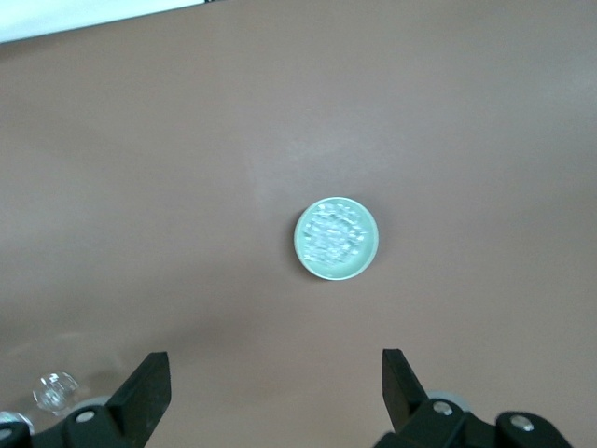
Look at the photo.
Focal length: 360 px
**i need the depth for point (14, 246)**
0.581 m

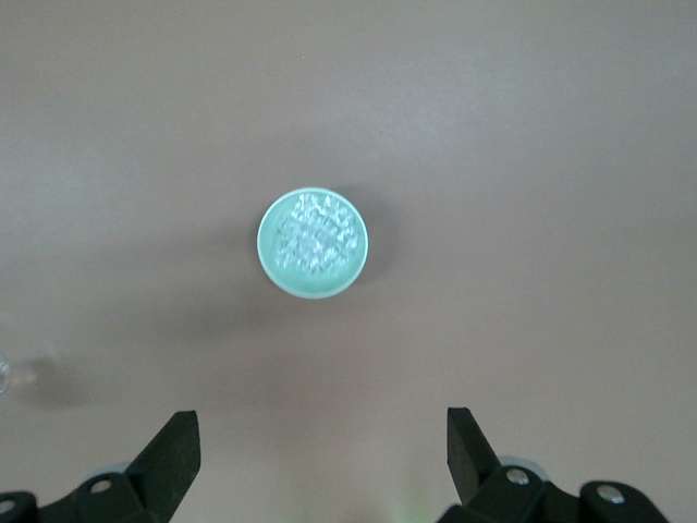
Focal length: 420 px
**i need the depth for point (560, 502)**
0.100 m

